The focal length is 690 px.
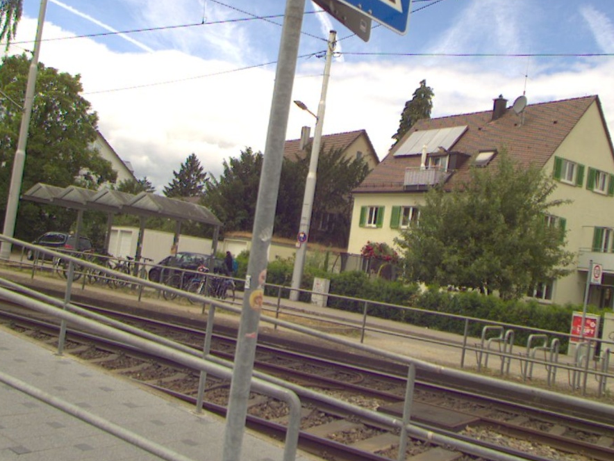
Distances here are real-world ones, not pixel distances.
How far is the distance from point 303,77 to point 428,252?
27527 millimetres

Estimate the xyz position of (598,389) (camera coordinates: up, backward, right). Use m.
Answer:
(-2.74, -12.42, 5.21)

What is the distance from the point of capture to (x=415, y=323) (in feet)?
85.7

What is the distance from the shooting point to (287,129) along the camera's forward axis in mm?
2727

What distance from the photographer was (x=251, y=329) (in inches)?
546

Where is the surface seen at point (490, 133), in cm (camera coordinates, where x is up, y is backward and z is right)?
(519, -3882, 1022)

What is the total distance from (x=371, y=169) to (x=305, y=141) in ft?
22.2

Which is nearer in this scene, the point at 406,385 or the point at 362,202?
the point at 406,385

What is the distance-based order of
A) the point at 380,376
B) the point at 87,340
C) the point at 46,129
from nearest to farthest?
1. the point at 87,340
2. the point at 380,376
3. the point at 46,129

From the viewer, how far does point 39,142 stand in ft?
159

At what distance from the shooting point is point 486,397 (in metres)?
10.2

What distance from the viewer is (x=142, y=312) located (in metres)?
14.9

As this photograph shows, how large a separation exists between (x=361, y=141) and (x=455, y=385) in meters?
41.9

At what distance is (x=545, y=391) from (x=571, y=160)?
26016mm

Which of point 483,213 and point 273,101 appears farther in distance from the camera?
point 483,213

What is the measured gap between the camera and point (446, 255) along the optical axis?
86.8 feet

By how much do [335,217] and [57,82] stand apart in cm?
2166

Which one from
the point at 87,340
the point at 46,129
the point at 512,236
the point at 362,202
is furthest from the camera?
the point at 46,129

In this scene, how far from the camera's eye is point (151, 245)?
4063cm

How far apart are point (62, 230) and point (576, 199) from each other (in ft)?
117

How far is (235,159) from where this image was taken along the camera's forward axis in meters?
44.3

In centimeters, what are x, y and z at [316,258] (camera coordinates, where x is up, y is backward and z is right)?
(-151, -3885, 52)
